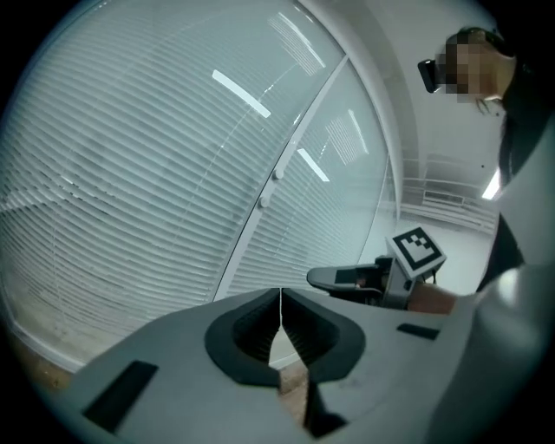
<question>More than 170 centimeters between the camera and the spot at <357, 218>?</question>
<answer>no</answer>
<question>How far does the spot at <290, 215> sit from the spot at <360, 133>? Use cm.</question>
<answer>Just about 88.0 centimeters.</answer>
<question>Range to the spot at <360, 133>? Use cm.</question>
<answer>It's 75.7 centimeters away.</answer>
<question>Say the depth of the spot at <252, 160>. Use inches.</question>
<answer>Estimated at 13.9 inches.</answer>
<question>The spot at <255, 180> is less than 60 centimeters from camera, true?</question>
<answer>yes</answer>
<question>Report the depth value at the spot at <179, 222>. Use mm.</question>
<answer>About 273 millimeters.</answer>
